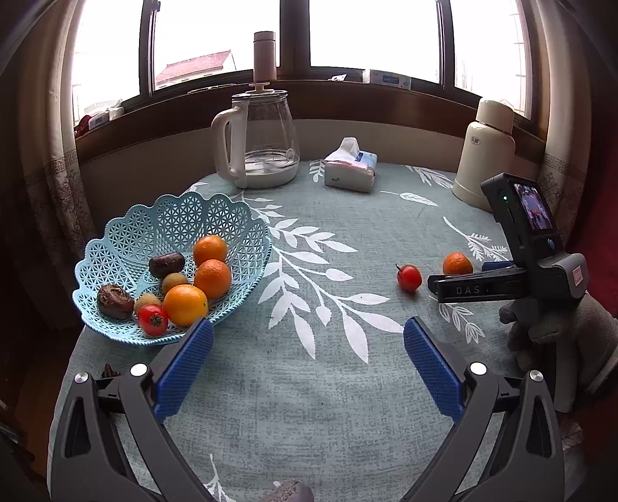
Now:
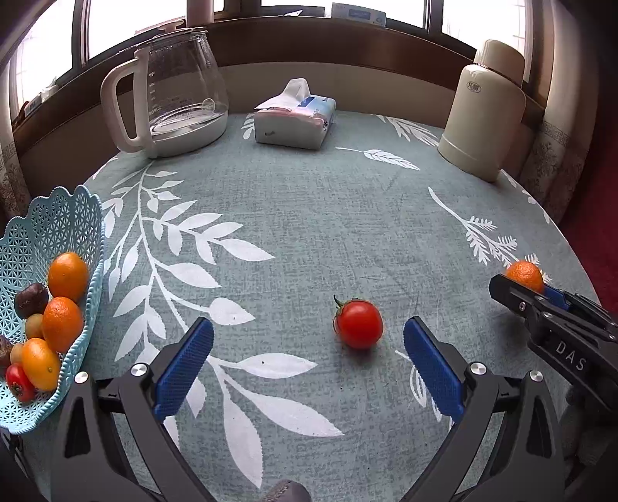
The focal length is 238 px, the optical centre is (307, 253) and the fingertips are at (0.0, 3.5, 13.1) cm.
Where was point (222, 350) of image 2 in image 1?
[338, 292]
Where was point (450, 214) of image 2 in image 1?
[457, 232]
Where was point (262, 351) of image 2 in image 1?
[360, 292]
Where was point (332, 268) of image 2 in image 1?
[391, 257]
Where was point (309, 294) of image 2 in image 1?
[381, 268]
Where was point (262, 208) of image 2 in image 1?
[345, 226]
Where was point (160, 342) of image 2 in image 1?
[295, 290]
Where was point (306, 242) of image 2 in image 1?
[374, 244]
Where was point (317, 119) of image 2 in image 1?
[369, 171]
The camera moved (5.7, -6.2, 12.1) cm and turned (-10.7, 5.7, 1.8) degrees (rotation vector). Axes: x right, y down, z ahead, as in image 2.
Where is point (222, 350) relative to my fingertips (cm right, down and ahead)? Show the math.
Match in image 1: (338, 292)
Lens distortion: too large to triangulate
Depth ≈ 12.3 cm
Right of the camera ≈ -4.9 cm
Down from the camera ≈ 5.6 cm
Offset = (right, down, depth) - fingertips = (-4.9, 5.6, 12.3) - (0.0, 3.5, 13.1) = (-4.9, 2.1, -0.8) cm
Between the fingers? no
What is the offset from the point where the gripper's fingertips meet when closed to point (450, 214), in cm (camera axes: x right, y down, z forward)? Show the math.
Match in image 1: (457, 232)
Lens distortion: noticeable, but triangulation still works here
With the camera's turn undone = (457, 232) rotated by (10.7, -5.7, -1.8) degrees = (429, 184)
Shift in y = 184 - 214 = -30 px
Pixels from centre = 184 - 253 = -69 px
Depth = (focal length × move down - pixels from centre × move ahead) / shift = (238 × (-6.2) - (-69) × 12.1) / (-30) = (-1475.6 - (-834.9)) / (-30) = -640.7 / (-30) = 21.4 cm
Right of the camera ≈ 14.9 cm
Down from the camera ≈ -4.0 cm
Offset = (right, down, depth) - fingertips = (14.9, -4.0, 21.4) - (0.0, 3.5, 13.1) = (14.9, -7.5, 8.3) cm
Between the fingers? no
